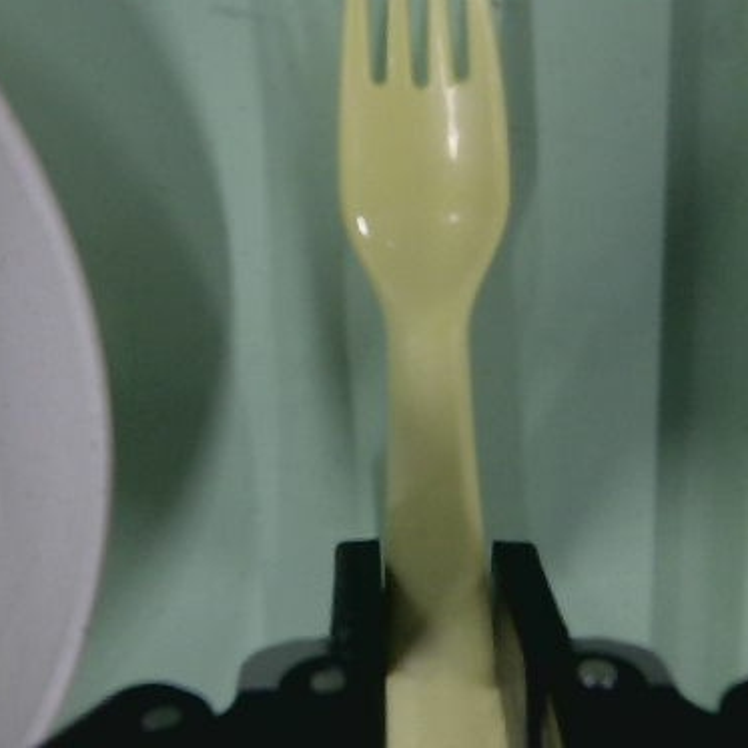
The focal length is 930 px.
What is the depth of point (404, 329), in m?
0.146
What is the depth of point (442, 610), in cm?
14.5
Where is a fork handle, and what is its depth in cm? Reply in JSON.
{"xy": [440, 612], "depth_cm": 14.5}
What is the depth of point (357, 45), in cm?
14.3
